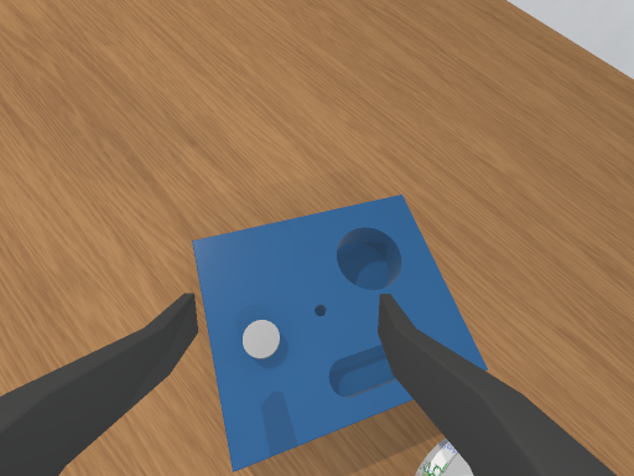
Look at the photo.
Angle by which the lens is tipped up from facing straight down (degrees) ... 26
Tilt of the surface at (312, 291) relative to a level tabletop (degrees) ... 0
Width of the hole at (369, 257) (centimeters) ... 4
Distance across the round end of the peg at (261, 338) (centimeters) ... 2
